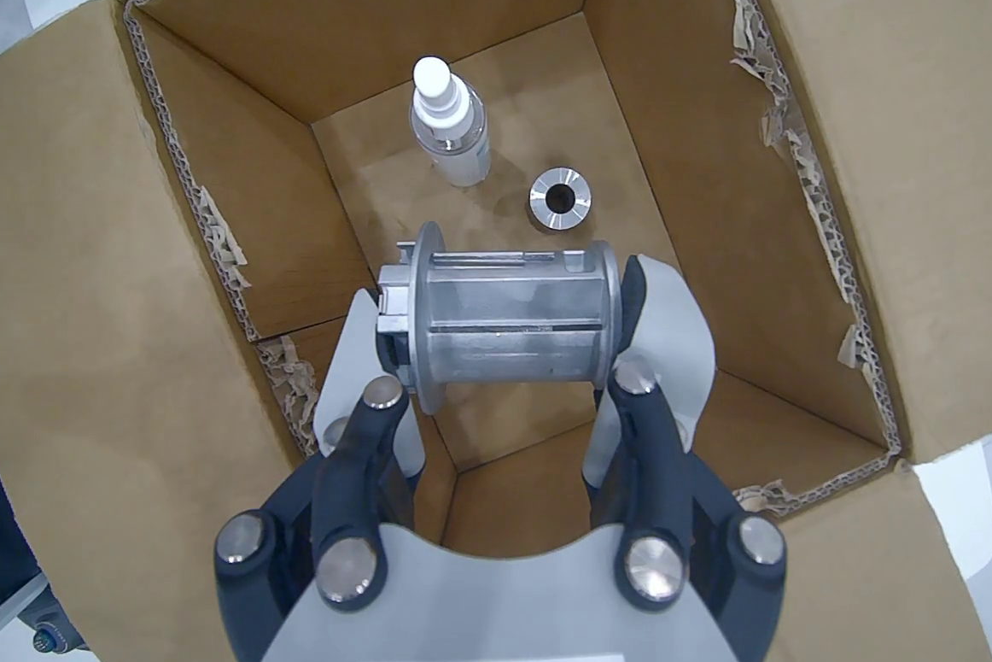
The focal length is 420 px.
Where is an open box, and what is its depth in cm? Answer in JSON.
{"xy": [669, 75], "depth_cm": 21.9}
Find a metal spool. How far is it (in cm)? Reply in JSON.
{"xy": [514, 295], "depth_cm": 10.4}
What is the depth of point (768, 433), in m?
0.212
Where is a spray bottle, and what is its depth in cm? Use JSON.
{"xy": [453, 129], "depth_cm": 19.8}
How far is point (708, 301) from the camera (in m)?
0.282
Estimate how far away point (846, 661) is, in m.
0.158
